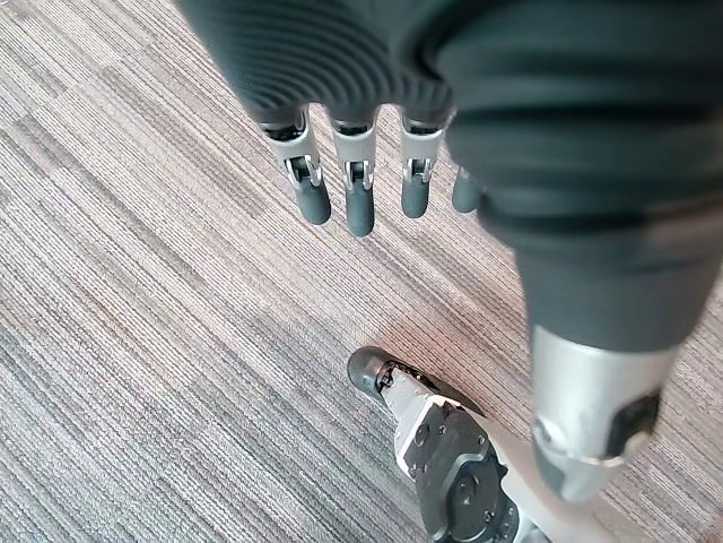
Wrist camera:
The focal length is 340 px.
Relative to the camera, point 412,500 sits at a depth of 435 millimetres.
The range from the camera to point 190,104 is 536 millimetres.
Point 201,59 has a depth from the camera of 557 millimetres.
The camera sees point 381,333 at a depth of 477 millimetres.
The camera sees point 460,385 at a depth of 463 millimetres.
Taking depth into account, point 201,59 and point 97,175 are 251 millimetres apart.
